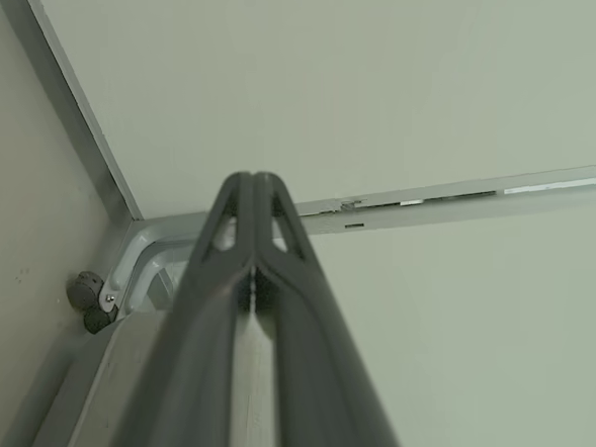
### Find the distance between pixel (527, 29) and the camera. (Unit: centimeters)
Roughly 70.2 centimeters.

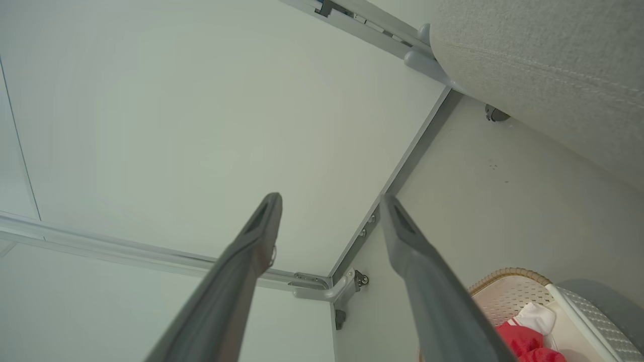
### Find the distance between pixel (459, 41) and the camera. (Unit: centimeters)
Roughly 32.1 centimeters.

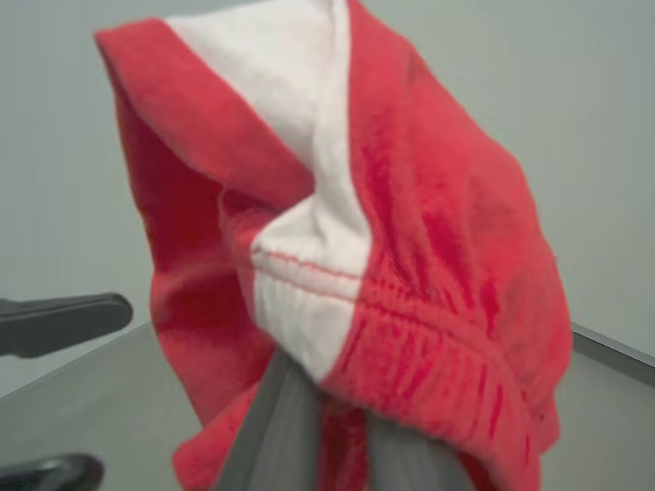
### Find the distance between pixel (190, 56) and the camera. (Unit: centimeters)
Roughly 7.7 centimeters.

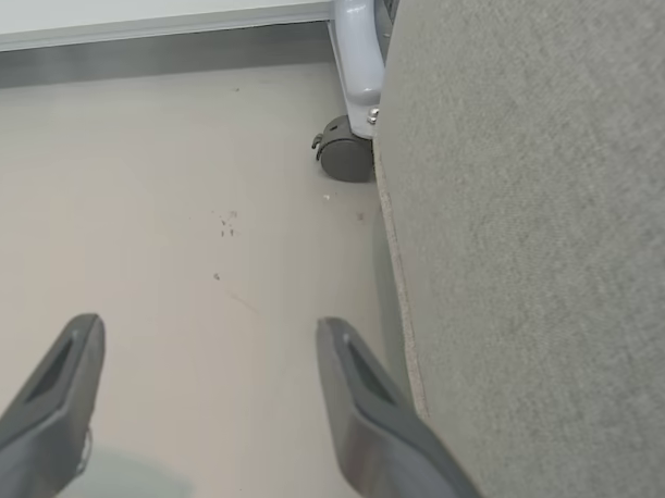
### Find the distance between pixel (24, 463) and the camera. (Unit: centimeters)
Roughly 6.5 centimeters.

